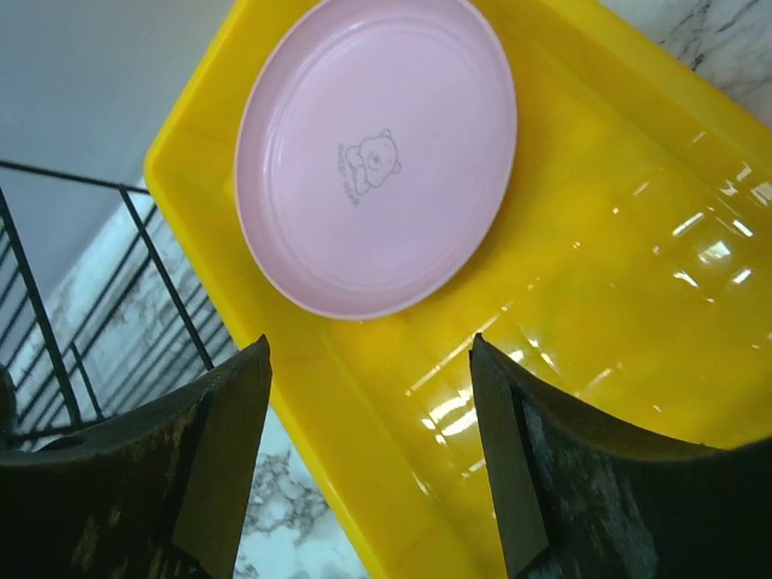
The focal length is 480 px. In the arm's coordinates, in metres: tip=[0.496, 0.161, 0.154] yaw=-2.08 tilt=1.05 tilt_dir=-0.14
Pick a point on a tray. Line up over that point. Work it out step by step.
Tray: at (579, 278)
Where the gripper would land: (508, 340)
Gap right in the image ≈ 0.039 m
Gap up in the image ≈ 0.032 m
Image right, in the arm's axes = (cos(yaw), sin(yaw)) = (cos(-2.08), sin(-2.08)) = (-0.487, -0.873)
Image up, in the arm's axes = (-sin(yaw), cos(yaw)) = (0.873, -0.487)
Move = gap right · image right + gap up · image up = 0.039 · (-0.487, -0.873) + 0.032 · (0.873, -0.487) = (0.009, -0.050) m
Target = tip + move = (0.496, 0.161) + (0.009, -0.050) = (0.505, 0.111) m
Distance to move = √(0.009² + (-0.050)²) = 0.051 m
Lined up already (within 0.02 m)? 0.051 ≥ 0.02, so no
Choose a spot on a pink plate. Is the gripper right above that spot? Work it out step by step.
Pink plate: at (376, 150)
Where the gripper would land: (508, 340)
Gap right in the image ≈ -0.078 m
Gap up in the image ≈ 0.120 m
Image right, in the arm's axes = (cos(yaw), sin(yaw)) = (cos(-2.08), sin(-2.08)) = (-0.487, -0.873)
Image up, in the arm's axes = (-sin(yaw), cos(yaw)) = (0.873, -0.487)
Move = gap right · image right + gap up · image up = -0.078 · (-0.487, -0.873) + 0.120 · (0.873, -0.487) = (0.143, 0.010) m
Target = tip + move = (0.496, 0.161) + (0.143, 0.010) = (0.639, 0.171) m
Distance to move = √(0.143² + 0.010²) = 0.143 m
Lined up (within 0.02 m)? 0.143 ≥ 0.02, so no
